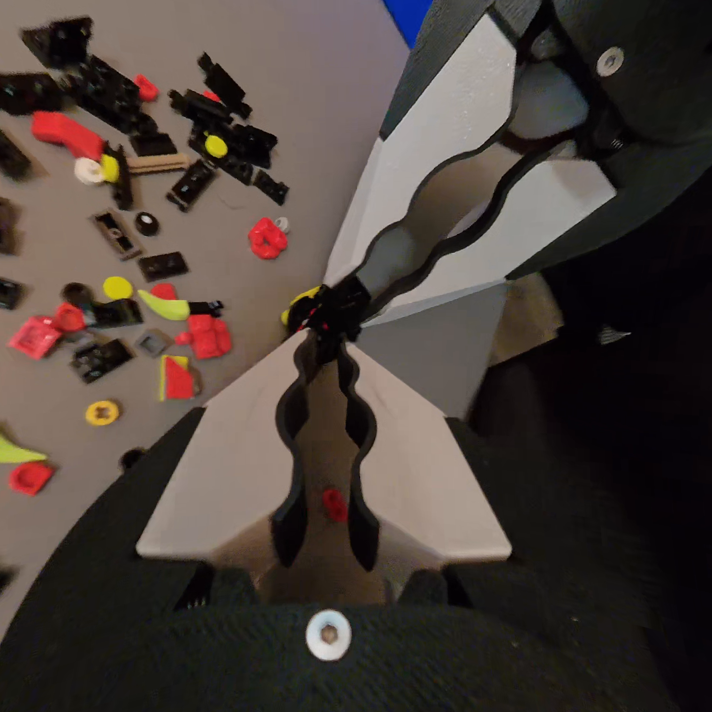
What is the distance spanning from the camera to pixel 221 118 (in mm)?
165

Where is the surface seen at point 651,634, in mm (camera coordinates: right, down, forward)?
(126, 120, 162)

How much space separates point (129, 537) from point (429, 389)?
20.2cm

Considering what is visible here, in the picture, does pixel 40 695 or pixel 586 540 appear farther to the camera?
pixel 586 540

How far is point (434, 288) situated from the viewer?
0.504 ft

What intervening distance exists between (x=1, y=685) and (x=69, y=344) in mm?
91

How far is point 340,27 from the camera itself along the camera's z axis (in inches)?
10.27

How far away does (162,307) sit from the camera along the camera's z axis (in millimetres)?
130

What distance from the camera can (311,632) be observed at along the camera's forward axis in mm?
48

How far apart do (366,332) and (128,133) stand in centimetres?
13.4

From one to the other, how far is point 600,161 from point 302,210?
0.13 m

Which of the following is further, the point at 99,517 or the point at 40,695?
the point at 99,517

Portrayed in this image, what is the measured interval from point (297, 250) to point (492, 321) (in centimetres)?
20.3

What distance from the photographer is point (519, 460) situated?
229mm

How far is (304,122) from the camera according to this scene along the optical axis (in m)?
0.21

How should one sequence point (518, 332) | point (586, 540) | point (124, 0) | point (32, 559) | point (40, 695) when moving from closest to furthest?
point (40, 695)
point (32, 559)
point (124, 0)
point (586, 540)
point (518, 332)

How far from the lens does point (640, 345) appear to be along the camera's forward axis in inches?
9.95

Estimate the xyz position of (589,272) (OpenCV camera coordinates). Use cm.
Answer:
(18.5, -6.4, 31.6)

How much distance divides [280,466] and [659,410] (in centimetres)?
22.7

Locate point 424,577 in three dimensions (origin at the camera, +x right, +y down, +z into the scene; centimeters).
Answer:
(1.1, 3.6, 5.9)

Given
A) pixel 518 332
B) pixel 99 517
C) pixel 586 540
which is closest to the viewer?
pixel 99 517

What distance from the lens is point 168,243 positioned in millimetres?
143

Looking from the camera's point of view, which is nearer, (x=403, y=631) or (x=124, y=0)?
(x=403, y=631)
